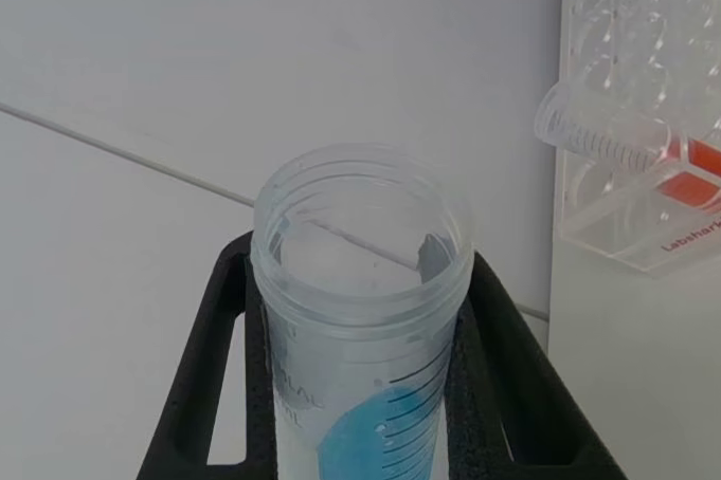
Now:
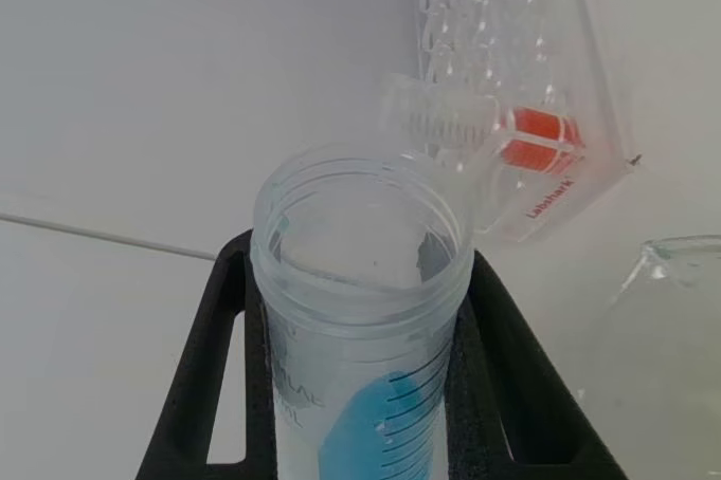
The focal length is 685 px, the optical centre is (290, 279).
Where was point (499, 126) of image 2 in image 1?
[667, 154]
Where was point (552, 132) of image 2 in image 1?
[719, 170]
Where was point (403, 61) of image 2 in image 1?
[532, 59]
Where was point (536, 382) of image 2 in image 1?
on the gripper
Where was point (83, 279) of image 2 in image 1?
[196, 227]
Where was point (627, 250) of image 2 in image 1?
out of view
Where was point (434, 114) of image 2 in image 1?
[597, 129]
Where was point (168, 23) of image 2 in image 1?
out of view
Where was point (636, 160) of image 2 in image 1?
out of view
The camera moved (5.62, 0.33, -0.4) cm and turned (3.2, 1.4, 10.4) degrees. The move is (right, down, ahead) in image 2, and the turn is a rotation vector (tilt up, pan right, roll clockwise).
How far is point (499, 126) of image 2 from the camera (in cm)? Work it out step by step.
In image 1: (667, 154)
Lens distortion: small
Corrected for the turn = (667, 154) rotated by (-3.2, -1.4, -10.4) degrees = (617, 132)
Shift in x = 617 - 499 = 118 px
Pixels from centre = 617 - 290 = 327 px
Depth = (focal length * move right - pixels from centre * move ahead) / shift = (685 * 5.62 - 327 * (-0.4)) / 118 = (3849.7 - (-130.8)) / 118 = 3980.5 / 118 = 33.7 cm
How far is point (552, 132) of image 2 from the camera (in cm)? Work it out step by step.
In image 1: (719, 170)
Lens distortion: small
Corrected for the turn = (719, 170) rotated by (-3.2, -1.4, -10.4) degrees = (669, 138)
Shift in x = 669 - 552 = 117 px
Pixels from centre = 669 - 290 = 379 px
Depth = (focal length * move right - pixels from centre * move ahead) / shift = (685 * 5.62 - 379 * (-0.4)) / 117 = (3849.7 - (-151.6)) / 117 = 4001.3 / 117 = 34.2 cm
